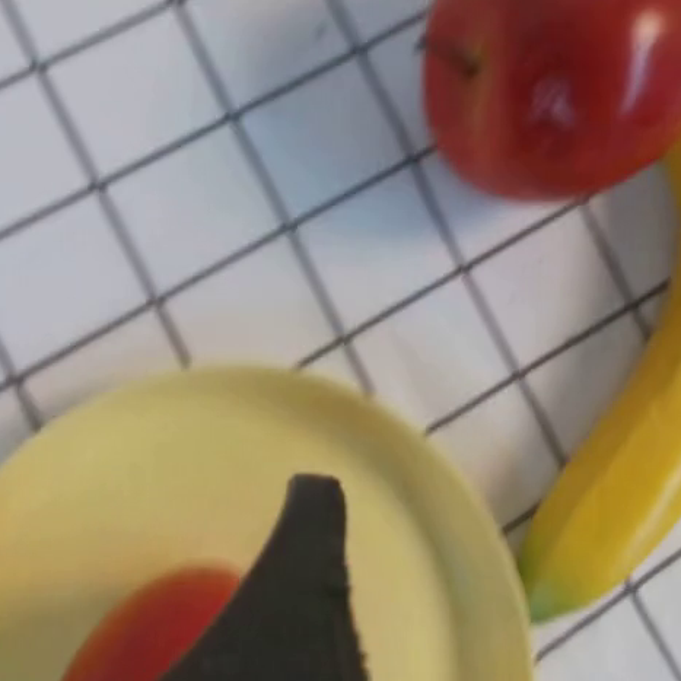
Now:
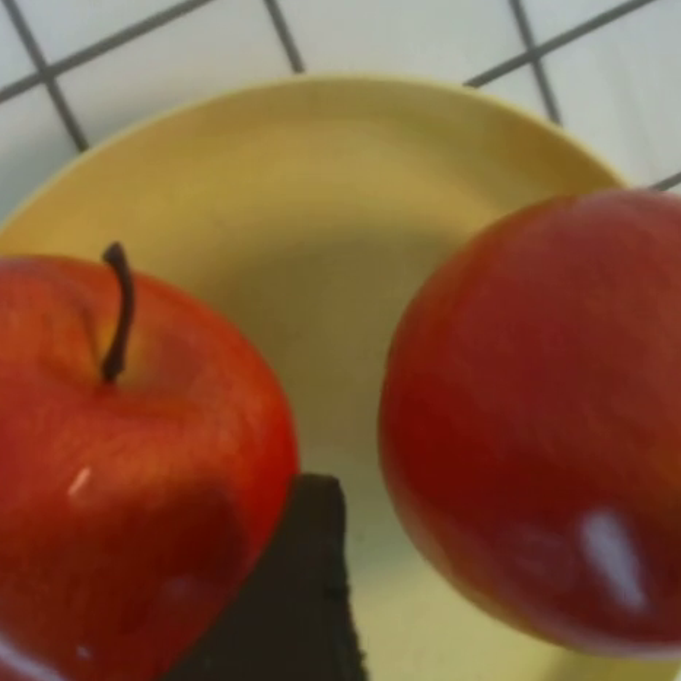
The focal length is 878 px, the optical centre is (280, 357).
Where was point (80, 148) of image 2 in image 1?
[38, 425]
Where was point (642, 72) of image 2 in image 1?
[420, 345]
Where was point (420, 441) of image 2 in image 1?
hidden
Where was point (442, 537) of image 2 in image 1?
hidden
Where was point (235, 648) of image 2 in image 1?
on the gripper
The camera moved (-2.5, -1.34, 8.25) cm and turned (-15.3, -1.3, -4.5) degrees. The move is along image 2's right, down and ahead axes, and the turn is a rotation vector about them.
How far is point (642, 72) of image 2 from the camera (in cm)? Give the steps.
Same point in image 1: (420, 345)
Lens distortion: small
Without the rotation = (420, 345) rotated by (15.3, 1.3, 4.5) degrees = (457, 116)
Disparity in x = 457 - 642 = -185 px
Pixels from centre = 457 - 280 = 177 px
Depth = (focal length * move right - pixels from centre * move ahead) / disparity = (878 * (-2.5) - 177 * 8.25) / (-185) = (-2195 - 1460.25) / (-185) = -3655.25 / (-185) = 19.8 cm
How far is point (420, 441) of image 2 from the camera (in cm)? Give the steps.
Same point in image 1: hidden, so can't triangulate
Estimated depth ≈ 12.8 cm
